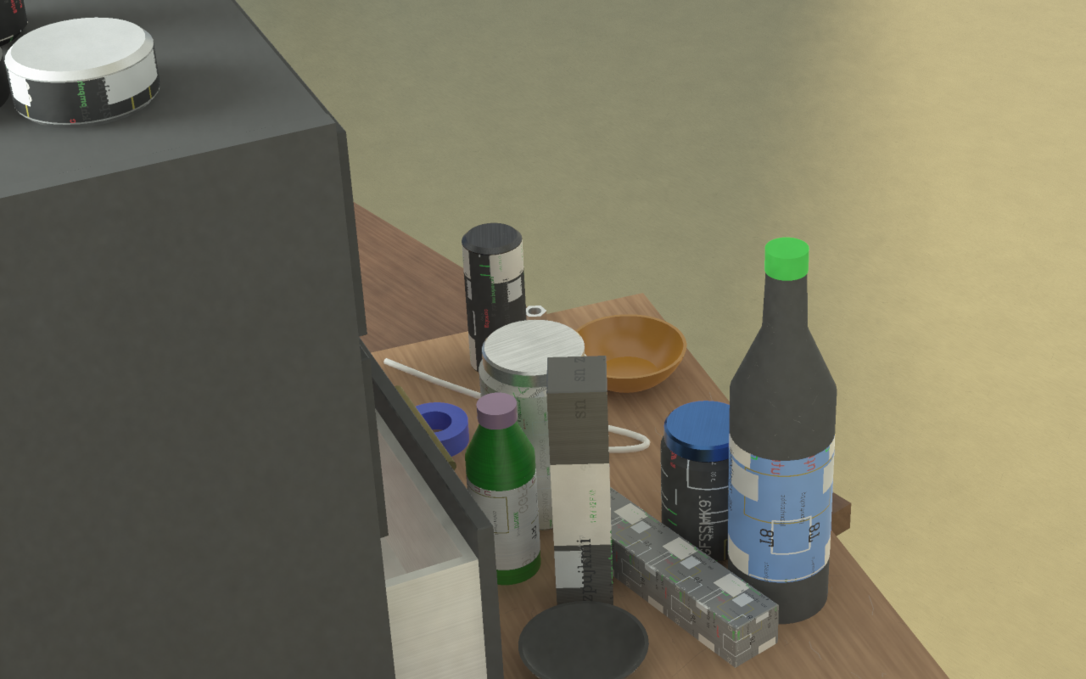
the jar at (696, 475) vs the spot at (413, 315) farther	The spot at (413, 315)
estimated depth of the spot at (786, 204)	355 centimetres
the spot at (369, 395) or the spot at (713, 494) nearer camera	The spot at (369, 395)
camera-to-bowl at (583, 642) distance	145 centimetres
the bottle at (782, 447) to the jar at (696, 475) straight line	12 centimetres
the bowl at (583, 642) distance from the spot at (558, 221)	213 centimetres
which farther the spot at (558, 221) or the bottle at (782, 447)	The spot at (558, 221)
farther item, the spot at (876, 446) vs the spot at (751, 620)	The spot at (876, 446)
